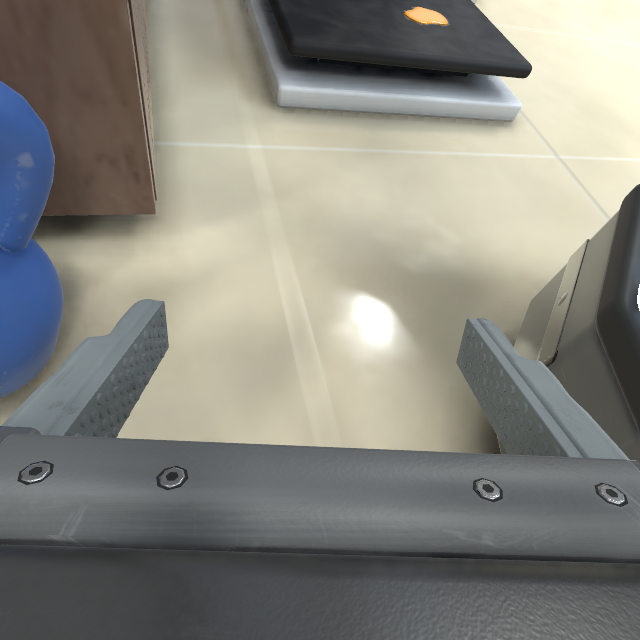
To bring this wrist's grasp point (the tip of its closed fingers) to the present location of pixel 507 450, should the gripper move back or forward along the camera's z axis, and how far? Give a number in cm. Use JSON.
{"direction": "back", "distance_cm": 3.8}

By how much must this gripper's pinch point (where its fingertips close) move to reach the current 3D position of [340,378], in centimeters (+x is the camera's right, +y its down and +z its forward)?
(1.8, 4.4, 19.4)

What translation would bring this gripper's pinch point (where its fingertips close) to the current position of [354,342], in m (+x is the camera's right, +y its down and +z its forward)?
(0.032, 0.015, 0.217)

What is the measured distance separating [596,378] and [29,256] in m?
0.34

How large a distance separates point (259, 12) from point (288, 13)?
13.4cm

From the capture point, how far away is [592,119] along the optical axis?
744mm

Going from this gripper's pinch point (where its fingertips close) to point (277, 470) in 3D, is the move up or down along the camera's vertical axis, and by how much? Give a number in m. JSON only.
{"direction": "down", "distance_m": 0.020}

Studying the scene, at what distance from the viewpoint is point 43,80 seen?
0.27 metres

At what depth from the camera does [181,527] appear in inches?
2.37

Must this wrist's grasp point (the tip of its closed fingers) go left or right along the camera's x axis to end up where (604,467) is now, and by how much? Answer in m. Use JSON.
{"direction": "right", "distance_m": 0.052}

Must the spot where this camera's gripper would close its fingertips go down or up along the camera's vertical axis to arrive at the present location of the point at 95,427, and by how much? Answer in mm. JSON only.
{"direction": "down", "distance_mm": 22}

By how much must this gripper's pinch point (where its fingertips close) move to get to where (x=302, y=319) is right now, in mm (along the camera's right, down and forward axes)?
(-14, -5, 220)

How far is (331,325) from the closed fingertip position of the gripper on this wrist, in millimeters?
223

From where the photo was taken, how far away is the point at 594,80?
2.785ft

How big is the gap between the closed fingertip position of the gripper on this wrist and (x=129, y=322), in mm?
65

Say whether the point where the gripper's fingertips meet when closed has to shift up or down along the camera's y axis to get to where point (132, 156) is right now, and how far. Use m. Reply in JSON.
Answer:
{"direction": "up", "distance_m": 0.128}

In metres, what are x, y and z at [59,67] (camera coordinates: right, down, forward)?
(-0.160, -0.155, 0.266)

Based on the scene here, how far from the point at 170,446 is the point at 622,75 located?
3.855 ft

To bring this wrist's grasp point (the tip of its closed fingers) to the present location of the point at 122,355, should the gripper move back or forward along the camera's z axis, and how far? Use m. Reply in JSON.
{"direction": "back", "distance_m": 0.042}

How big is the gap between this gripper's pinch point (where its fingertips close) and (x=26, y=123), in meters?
0.18
